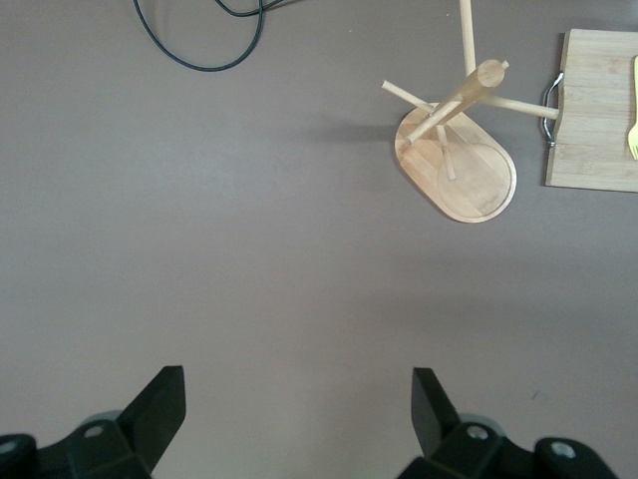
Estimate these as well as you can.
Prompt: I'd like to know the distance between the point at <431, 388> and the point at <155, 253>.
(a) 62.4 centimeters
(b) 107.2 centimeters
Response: (a)

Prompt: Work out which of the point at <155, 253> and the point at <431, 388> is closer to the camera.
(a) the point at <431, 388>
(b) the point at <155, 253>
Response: (a)

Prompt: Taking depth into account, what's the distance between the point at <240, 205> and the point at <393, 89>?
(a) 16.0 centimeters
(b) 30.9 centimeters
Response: (b)

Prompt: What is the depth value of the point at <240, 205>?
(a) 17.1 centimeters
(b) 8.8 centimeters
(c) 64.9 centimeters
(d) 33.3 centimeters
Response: (c)

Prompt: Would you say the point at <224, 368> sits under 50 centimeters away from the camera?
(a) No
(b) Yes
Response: (a)

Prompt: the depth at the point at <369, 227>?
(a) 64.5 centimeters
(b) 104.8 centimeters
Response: (a)

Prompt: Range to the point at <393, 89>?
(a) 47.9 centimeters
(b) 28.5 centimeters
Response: (a)

